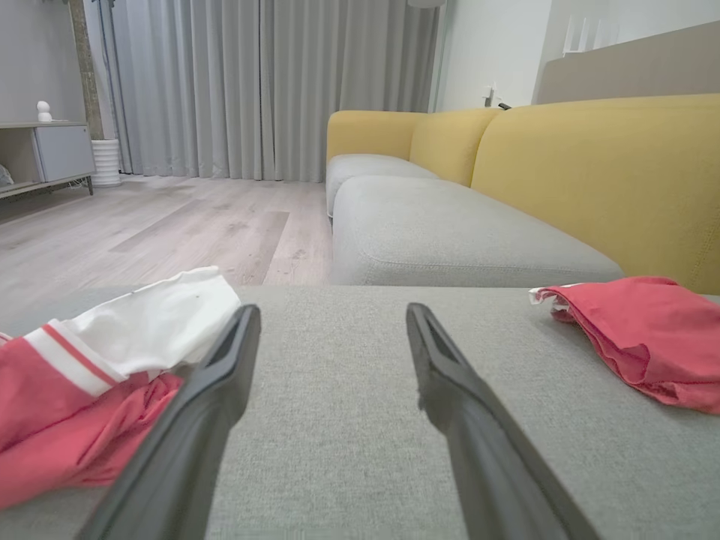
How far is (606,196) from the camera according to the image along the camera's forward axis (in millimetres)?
899

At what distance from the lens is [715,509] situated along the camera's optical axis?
0.207 meters

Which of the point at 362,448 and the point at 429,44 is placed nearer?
the point at 362,448

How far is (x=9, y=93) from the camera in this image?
2095 millimetres

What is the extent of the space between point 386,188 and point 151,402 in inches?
44.77

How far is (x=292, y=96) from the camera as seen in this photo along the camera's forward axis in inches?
134.01

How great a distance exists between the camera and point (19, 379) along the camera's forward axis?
0.158 metres

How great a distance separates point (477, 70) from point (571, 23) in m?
0.818

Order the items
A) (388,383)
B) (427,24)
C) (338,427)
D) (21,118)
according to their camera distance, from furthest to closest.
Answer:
(427,24) > (21,118) > (388,383) > (338,427)

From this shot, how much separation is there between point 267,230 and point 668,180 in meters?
1.655

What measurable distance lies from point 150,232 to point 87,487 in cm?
191.7

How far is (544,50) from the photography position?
173.7cm

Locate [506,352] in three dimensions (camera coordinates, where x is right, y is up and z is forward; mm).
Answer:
(135, -77, 346)

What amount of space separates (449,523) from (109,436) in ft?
0.612

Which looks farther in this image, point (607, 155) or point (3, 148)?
point (3, 148)

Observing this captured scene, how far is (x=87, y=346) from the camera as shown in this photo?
181 millimetres

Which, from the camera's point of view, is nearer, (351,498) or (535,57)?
(351,498)

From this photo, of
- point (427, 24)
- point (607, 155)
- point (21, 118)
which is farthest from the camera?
point (427, 24)

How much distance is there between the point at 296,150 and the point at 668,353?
3595mm

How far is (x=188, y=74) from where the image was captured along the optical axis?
3.239 meters

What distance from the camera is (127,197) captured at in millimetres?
2494

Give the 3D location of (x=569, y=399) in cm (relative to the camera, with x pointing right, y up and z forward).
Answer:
(16.2, -10.1, 28.9)

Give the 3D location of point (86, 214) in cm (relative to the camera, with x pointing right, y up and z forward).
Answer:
(-162.6, 33.7, 204.6)
